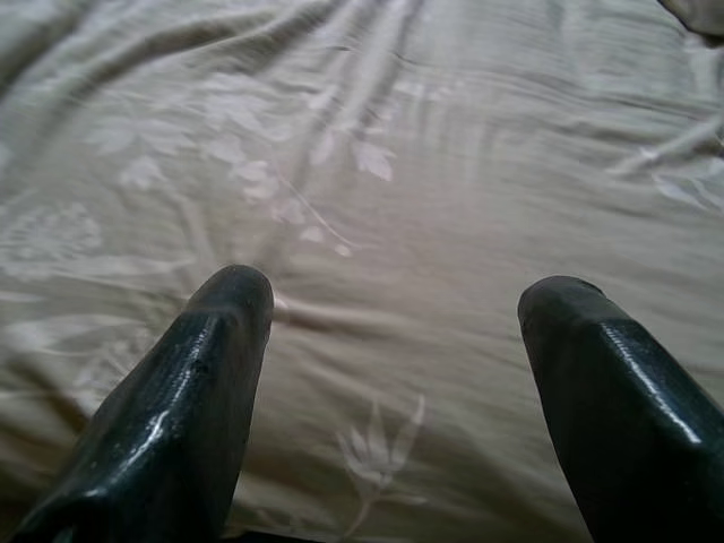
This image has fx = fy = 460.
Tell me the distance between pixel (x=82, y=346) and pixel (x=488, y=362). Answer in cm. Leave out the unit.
22.4
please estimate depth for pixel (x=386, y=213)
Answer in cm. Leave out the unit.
31.1
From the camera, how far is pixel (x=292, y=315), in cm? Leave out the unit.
26.3
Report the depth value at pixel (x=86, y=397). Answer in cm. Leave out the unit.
23.1
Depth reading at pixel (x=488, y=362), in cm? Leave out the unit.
26.4
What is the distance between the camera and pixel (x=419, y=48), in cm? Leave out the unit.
41.5
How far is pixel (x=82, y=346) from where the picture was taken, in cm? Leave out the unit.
24.0
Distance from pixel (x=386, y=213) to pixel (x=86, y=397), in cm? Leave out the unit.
20.5
